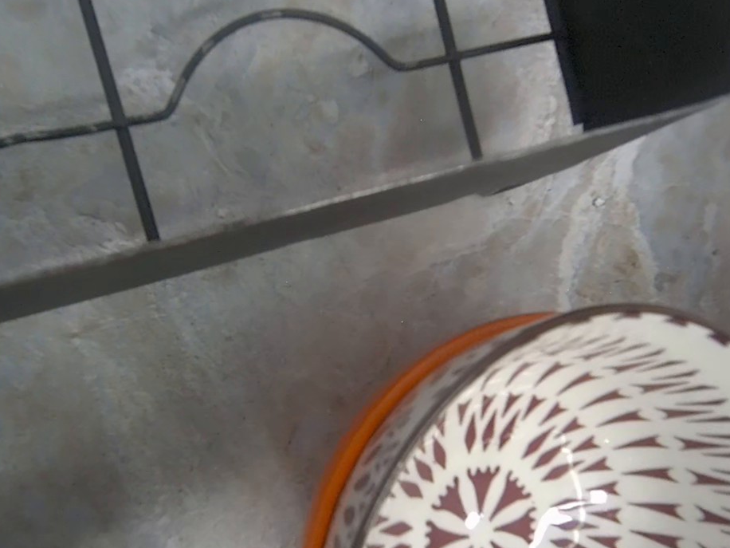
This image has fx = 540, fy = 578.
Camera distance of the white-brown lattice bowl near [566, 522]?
14.6 cm
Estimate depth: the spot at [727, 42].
11.7 cm
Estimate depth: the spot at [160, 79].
14.7 cm
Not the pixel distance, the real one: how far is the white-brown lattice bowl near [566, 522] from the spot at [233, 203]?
12.4 cm
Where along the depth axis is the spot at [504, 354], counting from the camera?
9.7 cm
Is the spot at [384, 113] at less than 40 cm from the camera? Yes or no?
Yes
